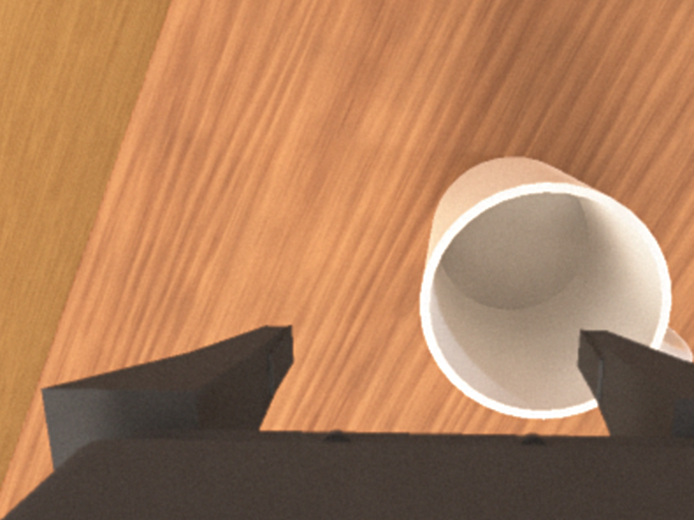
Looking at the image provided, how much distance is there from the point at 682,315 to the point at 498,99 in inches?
6.36

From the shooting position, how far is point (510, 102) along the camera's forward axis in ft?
0.895

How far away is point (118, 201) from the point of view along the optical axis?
0.329 m

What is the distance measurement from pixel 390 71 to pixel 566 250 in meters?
0.136

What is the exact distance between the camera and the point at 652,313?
0.611ft

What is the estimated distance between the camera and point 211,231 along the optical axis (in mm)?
324

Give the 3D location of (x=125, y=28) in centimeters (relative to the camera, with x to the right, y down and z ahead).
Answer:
(-28.4, -30.5, 75.4)

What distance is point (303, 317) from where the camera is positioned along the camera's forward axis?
1.075 feet

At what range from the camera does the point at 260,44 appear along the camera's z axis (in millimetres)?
290

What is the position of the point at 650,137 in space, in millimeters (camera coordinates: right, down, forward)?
(161, -65, 263)

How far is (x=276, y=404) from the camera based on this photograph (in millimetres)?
346

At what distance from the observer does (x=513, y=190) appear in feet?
0.582
